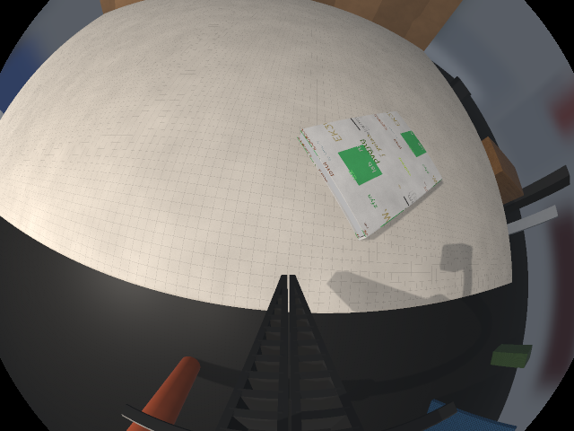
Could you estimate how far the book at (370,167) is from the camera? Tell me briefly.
The depth of the book at (370,167) is 19.0 cm.

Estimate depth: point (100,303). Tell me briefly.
In camera coordinates, point (100,303) has a depth of 58.4 cm.

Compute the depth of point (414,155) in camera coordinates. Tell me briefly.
Measured from the camera, point (414,155) is 21.6 cm away.

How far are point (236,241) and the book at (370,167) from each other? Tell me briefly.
Straight-line distance, point (236,241) to the book at (370,167): 15.0 cm.

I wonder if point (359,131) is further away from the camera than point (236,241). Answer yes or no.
yes

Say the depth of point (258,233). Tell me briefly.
From where the picture was taken, point (258,233) is about 16.0 cm away.

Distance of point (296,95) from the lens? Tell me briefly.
In camera coordinates, point (296,95) has a depth of 21.9 cm.

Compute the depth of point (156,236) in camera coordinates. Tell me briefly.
From the viewpoint of this photo, point (156,236) is 14.1 cm away.

